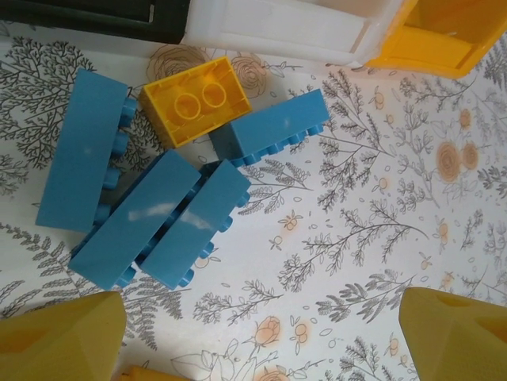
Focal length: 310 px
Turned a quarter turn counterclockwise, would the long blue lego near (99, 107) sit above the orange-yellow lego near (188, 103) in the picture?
no
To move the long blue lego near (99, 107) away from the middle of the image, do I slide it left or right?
left
